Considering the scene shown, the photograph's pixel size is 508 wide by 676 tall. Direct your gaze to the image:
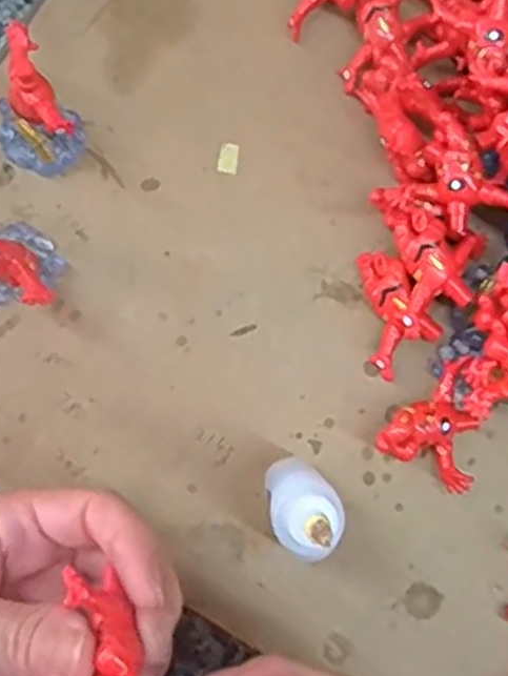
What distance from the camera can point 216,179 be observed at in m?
0.33

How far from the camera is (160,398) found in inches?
12.59

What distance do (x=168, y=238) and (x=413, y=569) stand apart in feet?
0.52

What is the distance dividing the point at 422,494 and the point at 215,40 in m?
0.20

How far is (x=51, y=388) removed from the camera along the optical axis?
0.32m

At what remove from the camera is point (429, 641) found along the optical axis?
1.028ft

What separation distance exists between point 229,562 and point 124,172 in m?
0.16

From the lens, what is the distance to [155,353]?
321 mm

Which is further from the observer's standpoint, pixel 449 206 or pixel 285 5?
pixel 285 5

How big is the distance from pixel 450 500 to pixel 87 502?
0.463ft

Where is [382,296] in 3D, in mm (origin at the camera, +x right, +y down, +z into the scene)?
(49, -16, 316)

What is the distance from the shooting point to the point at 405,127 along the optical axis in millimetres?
312

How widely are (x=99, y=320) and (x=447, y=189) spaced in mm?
143

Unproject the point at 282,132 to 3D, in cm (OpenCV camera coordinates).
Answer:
(1.2, -8.6, 33.7)

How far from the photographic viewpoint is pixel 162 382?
12.61 inches

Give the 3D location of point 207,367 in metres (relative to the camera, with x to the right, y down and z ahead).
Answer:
(-0.018, 0.011, 0.322)

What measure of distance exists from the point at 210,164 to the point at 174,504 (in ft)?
0.45

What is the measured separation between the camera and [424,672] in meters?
0.31

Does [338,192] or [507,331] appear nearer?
[507,331]

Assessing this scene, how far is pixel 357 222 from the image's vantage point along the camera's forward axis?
1.090ft
